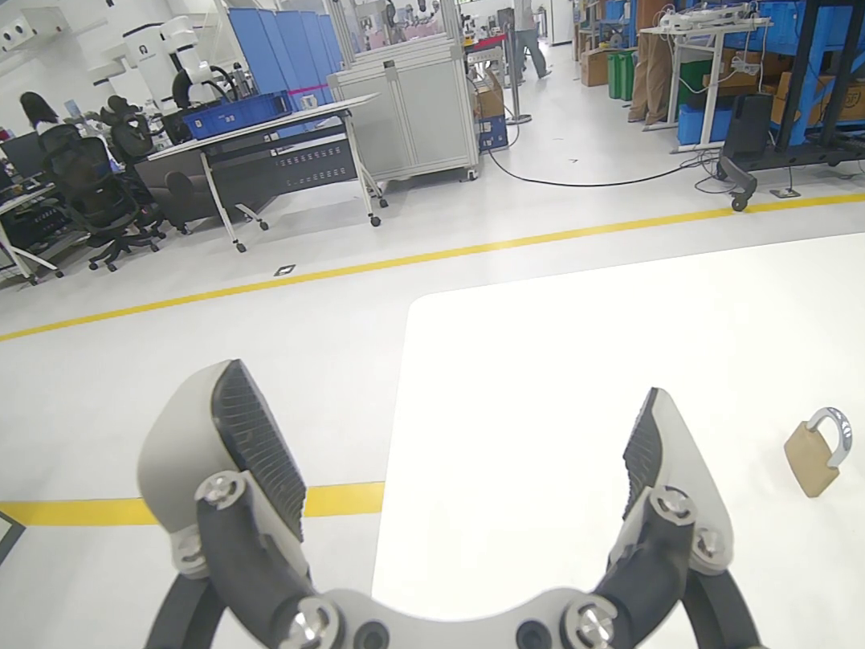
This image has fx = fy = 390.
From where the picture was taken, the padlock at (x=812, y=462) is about 25.7cm away.
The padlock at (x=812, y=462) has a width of 3.7cm.
